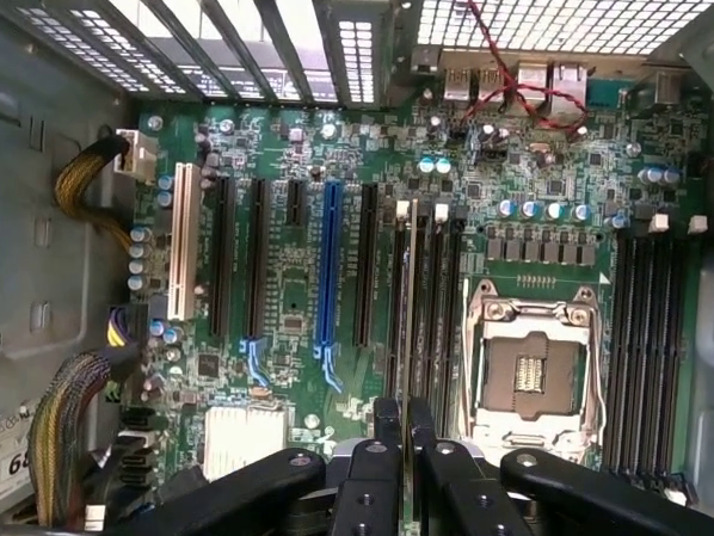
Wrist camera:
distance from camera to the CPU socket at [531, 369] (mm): 260
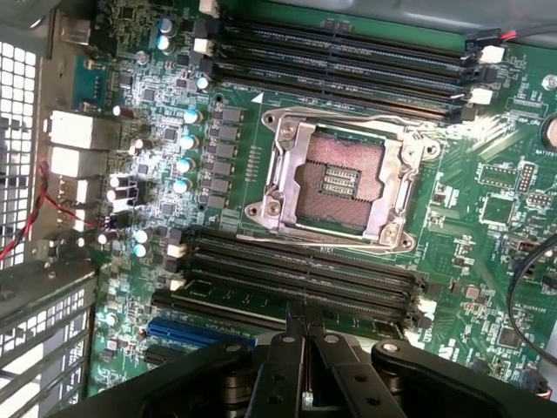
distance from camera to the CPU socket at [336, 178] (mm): 200
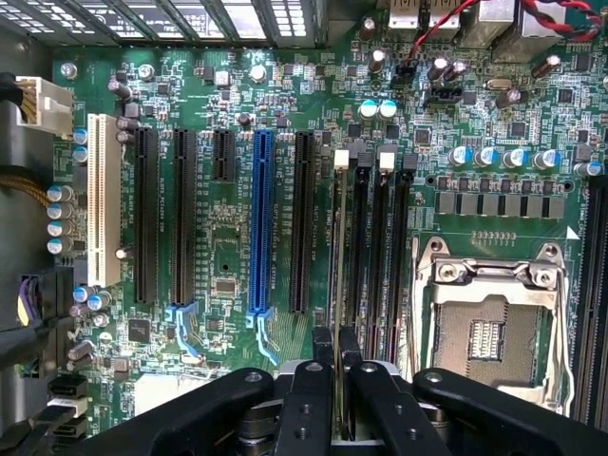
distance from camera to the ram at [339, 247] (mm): 186
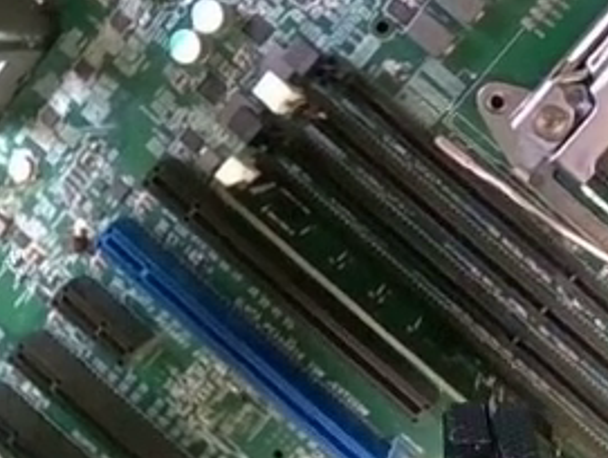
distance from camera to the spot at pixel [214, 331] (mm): 223
